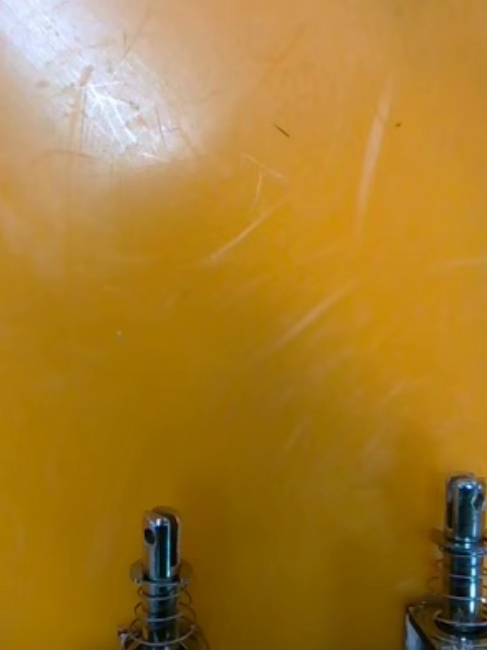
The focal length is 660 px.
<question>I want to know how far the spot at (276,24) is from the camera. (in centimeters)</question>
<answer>9.6 centimetres</answer>
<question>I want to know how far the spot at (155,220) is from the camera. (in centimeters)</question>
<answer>9.7 centimetres</answer>
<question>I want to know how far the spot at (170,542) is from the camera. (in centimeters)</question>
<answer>9.2 centimetres</answer>
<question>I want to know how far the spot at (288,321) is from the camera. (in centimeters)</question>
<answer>10.1 centimetres</answer>
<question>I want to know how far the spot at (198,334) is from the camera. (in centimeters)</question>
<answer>10.0 centimetres</answer>
